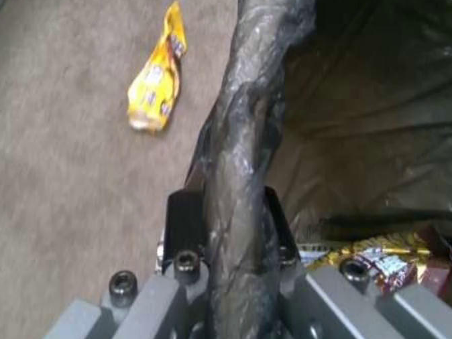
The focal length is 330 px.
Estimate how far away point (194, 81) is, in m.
0.586
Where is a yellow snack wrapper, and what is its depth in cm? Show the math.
Position in the image: (156, 85)
Edges: (138, 129), (182, 18)
Apparent span = √((182 - 138)² + (129 - 18)²) = 119 px
Actual span ≈ 19.2 cm
Distance = focal length × actual span / apparent span = 330 × 19.2 / 119 = 53.2 cm
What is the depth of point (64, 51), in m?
0.599
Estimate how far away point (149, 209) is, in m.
0.483
